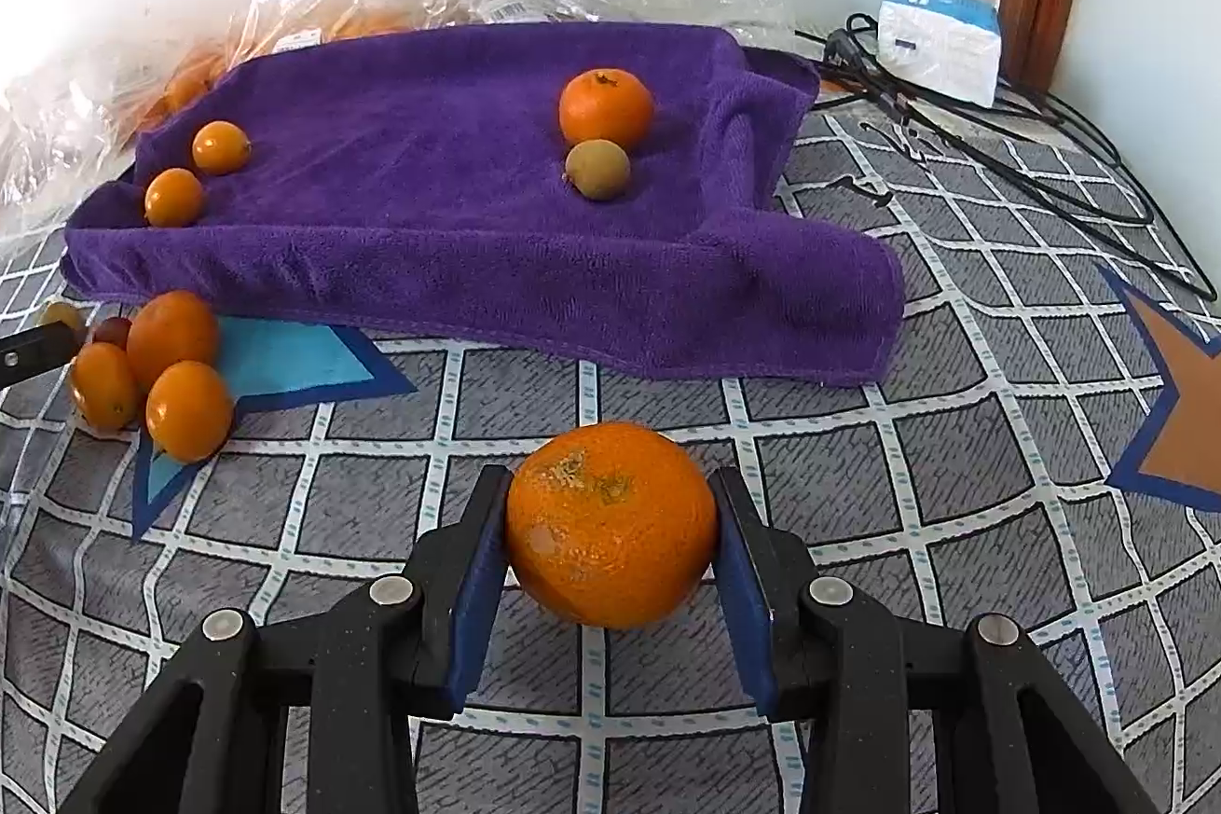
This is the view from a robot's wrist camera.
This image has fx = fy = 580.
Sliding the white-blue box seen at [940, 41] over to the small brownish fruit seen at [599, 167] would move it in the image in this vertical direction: down.
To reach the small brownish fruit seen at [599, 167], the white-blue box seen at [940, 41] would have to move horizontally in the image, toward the left.
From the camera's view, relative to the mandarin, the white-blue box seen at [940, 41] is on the right.
